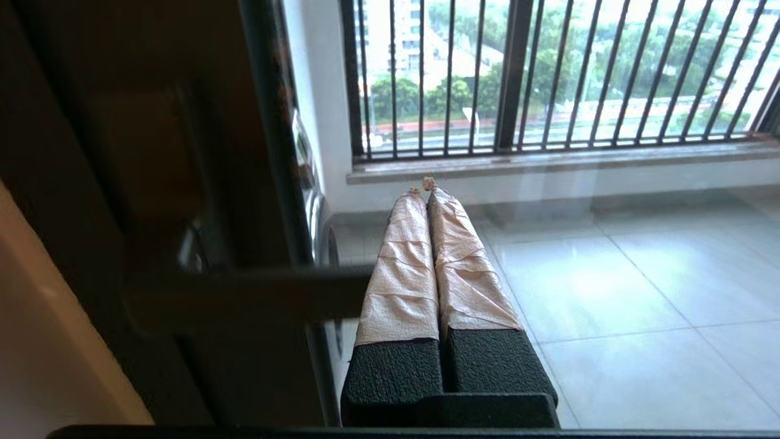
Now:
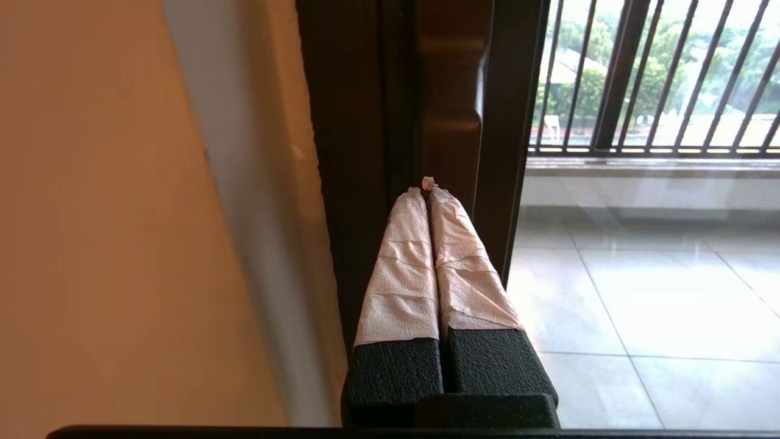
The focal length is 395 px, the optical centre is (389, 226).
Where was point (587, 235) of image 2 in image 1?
[497, 230]
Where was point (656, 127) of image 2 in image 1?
[550, 123]
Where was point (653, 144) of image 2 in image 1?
[548, 140]
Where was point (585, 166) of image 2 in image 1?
[491, 166]
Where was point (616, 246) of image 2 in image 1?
[522, 238]
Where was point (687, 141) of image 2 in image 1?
[576, 136]
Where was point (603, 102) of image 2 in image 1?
[501, 101]
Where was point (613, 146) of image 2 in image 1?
[514, 145]
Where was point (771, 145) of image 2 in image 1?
[643, 136]
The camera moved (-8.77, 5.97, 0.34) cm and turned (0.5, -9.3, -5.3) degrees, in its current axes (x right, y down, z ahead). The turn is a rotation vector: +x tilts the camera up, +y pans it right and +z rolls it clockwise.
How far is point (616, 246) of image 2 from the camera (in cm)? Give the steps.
Match in image 1: (522, 238)
Lens distortion: small
With the camera's turn undone = (522, 238) rotated by (-0.5, 9.3, 5.3) degrees = (596, 259)
Disparity in x = 596 - 616 = -20 px
Pixels from centre = 596 - 389 = 207 px
Depth = (focal length * move right - pixels from centre * move ahead) / disparity = (395 * (-8.77) - 207 * 0.34) / (-20) = (-3464.15 - 70.38) / (-20) = -3534.53 / (-20) = 176.7 cm
